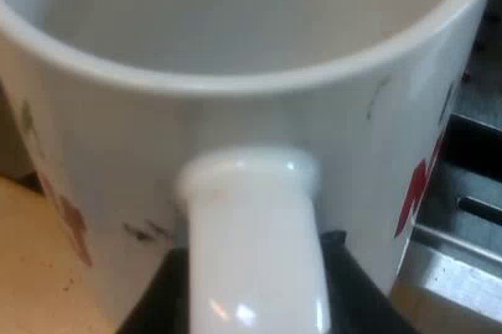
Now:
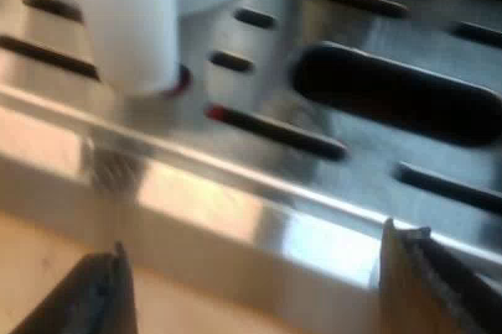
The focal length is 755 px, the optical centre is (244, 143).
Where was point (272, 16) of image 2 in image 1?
hidden
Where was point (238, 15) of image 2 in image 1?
hidden
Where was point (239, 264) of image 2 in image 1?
hidden
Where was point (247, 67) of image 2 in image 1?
hidden
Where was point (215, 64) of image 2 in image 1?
hidden
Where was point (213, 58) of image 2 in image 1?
hidden
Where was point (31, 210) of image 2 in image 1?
hidden
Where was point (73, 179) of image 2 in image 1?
hidden
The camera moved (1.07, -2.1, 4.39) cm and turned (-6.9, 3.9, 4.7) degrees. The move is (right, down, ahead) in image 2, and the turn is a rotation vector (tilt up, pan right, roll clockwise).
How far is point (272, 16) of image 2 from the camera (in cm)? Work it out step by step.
Match in image 1: hidden, so can't triangulate
Depth: about 20.7 cm
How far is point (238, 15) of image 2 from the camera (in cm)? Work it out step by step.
Match in image 1: hidden, so can't triangulate
Depth: about 20.9 cm
